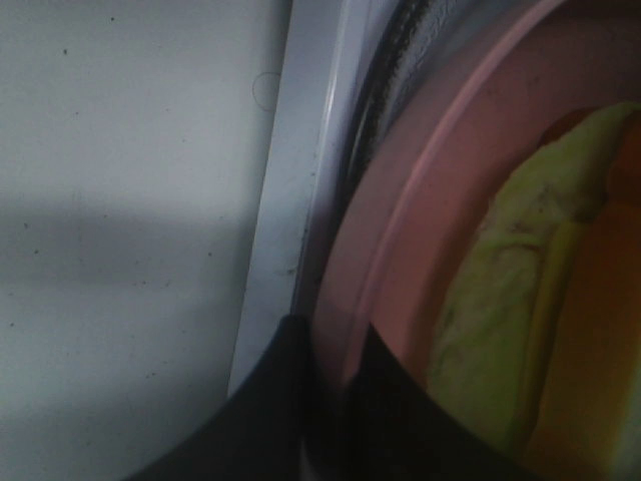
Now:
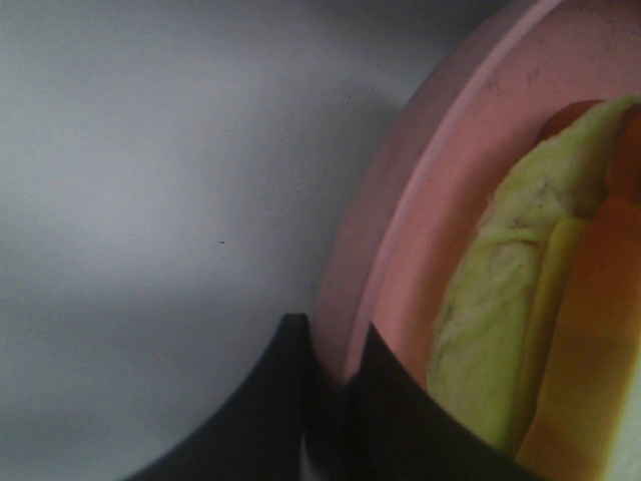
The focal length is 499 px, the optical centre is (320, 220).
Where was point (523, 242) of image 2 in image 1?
moved
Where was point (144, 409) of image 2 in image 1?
out of view
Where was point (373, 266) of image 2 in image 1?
moved
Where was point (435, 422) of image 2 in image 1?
on the gripper
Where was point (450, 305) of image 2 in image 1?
moved
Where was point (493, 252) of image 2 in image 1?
moved
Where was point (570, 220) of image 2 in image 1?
moved
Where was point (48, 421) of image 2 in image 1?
out of view
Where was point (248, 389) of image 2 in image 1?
on the gripper
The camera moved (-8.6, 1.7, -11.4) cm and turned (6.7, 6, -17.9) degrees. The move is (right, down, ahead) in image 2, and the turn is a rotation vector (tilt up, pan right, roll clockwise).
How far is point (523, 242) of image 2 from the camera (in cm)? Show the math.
Match in image 1: it moved, so can't triangulate
Depth by eye: about 12.7 cm
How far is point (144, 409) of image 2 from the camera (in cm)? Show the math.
Match in image 1: out of view, so can't triangulate
Depth by eye: about 22.9 cm
